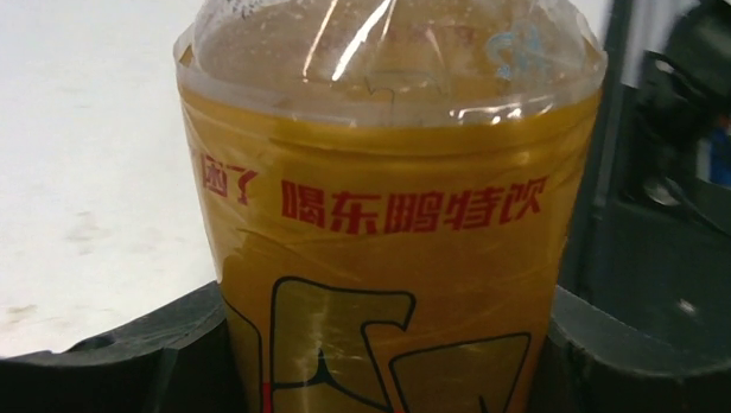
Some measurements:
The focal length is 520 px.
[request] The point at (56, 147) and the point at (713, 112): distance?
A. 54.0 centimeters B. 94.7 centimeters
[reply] A
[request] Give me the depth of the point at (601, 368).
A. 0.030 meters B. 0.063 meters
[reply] B
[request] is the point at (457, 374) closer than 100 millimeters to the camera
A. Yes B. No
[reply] A
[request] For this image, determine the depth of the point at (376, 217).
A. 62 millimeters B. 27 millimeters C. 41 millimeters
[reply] A
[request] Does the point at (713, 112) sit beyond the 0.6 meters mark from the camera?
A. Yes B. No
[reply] B
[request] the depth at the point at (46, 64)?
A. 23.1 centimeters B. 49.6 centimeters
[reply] B
